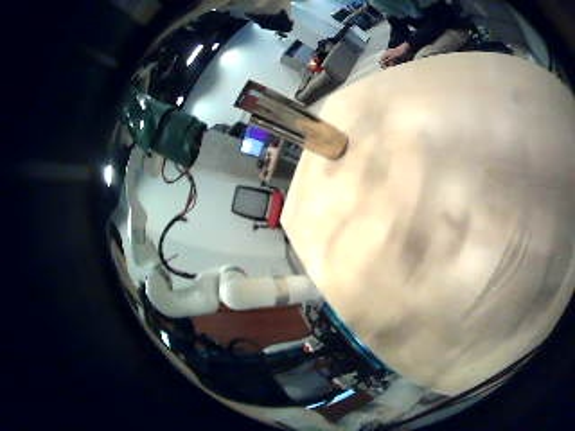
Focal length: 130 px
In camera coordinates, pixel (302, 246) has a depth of 0.455 m.
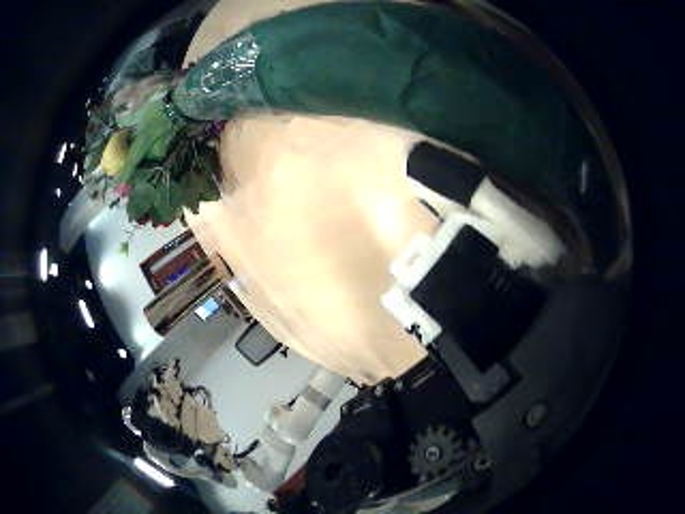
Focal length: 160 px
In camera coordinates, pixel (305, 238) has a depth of 0.130 m.
